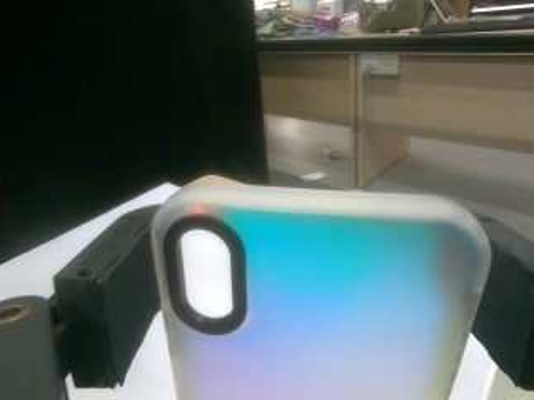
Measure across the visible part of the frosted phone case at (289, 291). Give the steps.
Physical size ≈ 6.5 cm
Opposite edges: (161, 291), (481, 291)
Apparent size = 481 - 161 = 320 px
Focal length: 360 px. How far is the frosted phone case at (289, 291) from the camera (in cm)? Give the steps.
Distance = focal length * physical size / apparent size = 360 * 6.5 / 320 = 7.3 cm
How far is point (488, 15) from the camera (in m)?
1.56
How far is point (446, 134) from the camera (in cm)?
151.7
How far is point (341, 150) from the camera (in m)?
2.34
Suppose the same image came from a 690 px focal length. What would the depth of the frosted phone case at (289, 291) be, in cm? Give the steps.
Distance = focal length * physical size / apparent size = 690 * 6.5 / 320 = 14.0 cm
